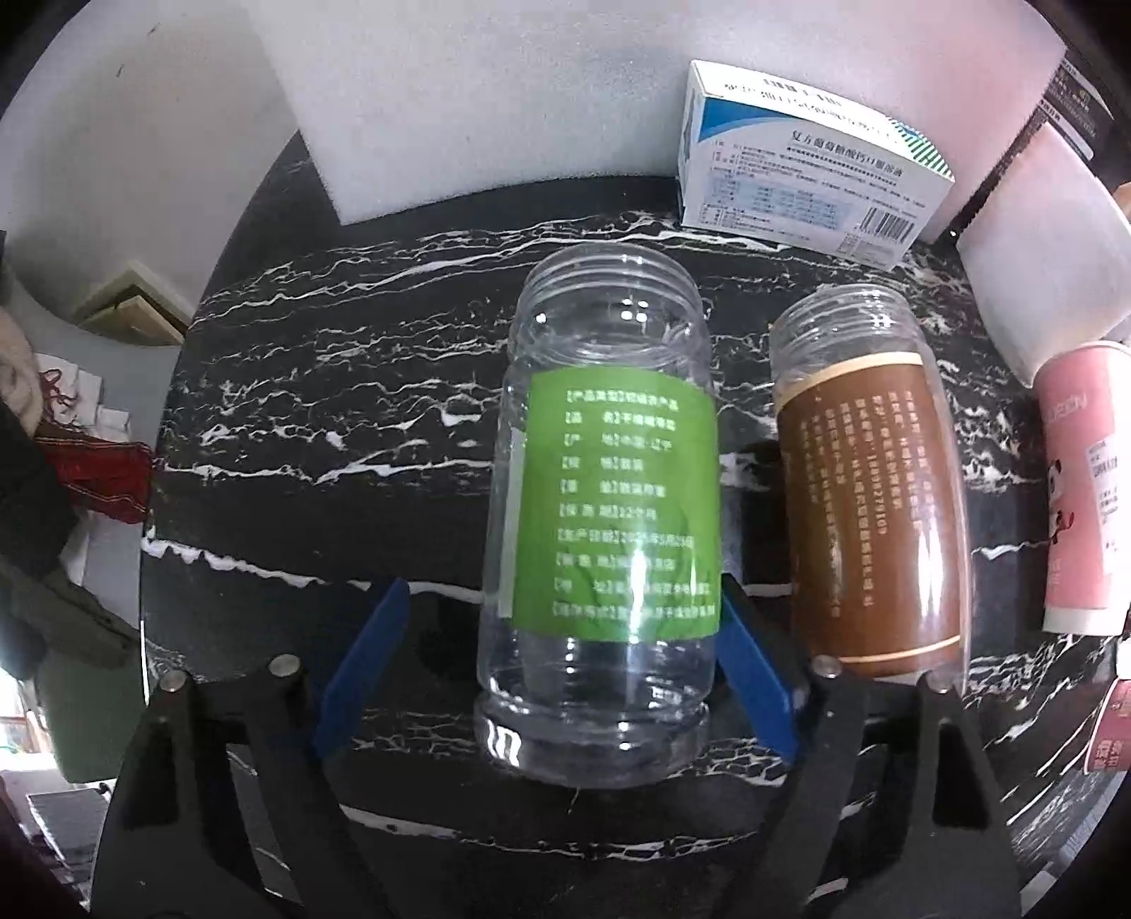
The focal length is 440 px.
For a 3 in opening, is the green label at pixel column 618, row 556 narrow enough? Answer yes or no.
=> yes
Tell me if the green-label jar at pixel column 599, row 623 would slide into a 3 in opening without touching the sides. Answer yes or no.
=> yes
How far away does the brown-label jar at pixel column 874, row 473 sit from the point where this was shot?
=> ~3.4 in
